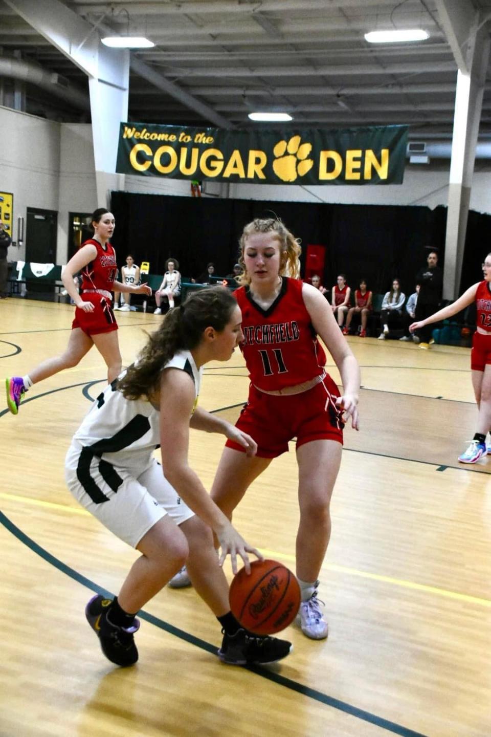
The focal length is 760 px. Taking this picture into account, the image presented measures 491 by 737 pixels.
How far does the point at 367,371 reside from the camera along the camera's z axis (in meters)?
11.0

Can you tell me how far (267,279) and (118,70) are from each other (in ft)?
56.6

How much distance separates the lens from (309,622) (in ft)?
9.94

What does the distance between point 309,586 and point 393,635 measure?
15.1 inches

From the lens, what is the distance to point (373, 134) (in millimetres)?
15594

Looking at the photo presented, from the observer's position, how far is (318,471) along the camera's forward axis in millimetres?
3002

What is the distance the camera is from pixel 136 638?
288cm

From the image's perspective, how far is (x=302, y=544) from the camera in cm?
306

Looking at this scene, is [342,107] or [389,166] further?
[342,107]

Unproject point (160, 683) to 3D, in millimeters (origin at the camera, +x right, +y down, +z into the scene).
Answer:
(-284, 1057, 2553)

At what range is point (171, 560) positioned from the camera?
2508mm

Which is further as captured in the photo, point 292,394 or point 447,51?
point 447,51

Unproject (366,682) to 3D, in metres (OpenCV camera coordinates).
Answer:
(0.42, 1.10, 2.66)

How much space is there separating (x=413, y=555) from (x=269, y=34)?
15.0m

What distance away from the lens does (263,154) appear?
16797 millimetres

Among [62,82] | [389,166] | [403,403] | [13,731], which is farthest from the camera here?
[62,82]

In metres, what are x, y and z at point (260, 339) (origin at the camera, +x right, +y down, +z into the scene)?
(0.06, -0.12, 3.20)

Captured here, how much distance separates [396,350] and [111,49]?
1029 centimetres

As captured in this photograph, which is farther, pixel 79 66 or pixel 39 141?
pixel 39 141

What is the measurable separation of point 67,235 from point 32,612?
20.8 metres

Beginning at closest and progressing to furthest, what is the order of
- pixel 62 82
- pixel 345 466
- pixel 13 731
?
pixel 13 731 < pixel 345 466 < pixel 62 82

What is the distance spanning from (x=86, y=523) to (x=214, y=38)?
15.5m

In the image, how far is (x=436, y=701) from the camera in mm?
2555
